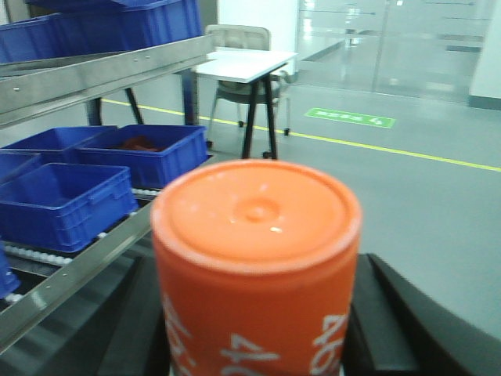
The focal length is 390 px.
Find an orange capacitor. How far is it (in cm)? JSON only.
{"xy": [256, 259], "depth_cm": 7.4}
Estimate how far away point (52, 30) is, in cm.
147.0
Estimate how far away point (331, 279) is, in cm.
7.6
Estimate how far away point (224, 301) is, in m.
0.075
